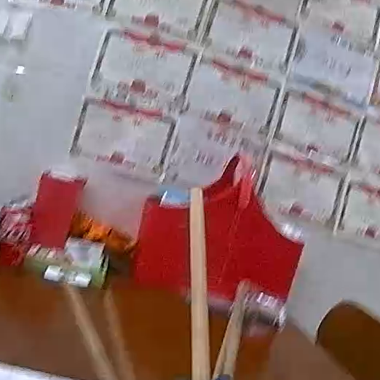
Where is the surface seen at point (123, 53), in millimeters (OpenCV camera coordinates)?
(-184, -388, 1212)

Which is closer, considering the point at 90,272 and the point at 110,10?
the point at 90,272

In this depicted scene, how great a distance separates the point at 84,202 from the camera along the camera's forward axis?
1.227 meters

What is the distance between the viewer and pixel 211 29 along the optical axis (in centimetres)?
124.1

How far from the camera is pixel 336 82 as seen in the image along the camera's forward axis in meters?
1.309

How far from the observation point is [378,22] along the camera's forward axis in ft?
4.311

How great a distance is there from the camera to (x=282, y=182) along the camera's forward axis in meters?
1.306

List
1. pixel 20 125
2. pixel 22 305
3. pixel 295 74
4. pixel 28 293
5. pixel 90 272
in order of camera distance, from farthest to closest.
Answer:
pixel 295 74, pixel 20 125, pixel 90 272, pixel 28 293, pixel 22 305

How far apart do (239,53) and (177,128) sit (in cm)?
28.8

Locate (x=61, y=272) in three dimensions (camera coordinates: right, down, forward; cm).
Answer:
(-28.1, 17.2, 93.7)

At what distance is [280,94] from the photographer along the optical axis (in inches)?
50.62

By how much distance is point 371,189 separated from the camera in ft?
4.442

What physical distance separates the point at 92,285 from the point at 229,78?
0.697 metres

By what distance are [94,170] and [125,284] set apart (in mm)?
358

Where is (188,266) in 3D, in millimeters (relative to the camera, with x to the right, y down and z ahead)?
(-4, 187, 1086)

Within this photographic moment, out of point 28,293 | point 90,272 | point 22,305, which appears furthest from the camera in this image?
point 90,272

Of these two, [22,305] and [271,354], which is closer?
[22,305]

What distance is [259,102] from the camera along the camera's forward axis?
1.279 metres

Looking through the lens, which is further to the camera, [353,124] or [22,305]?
[353,124]

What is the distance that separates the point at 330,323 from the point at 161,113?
2.474 feet

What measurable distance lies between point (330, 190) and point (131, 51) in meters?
0.717

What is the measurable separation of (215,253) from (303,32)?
2.394 feet

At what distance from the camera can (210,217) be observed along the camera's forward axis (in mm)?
1073
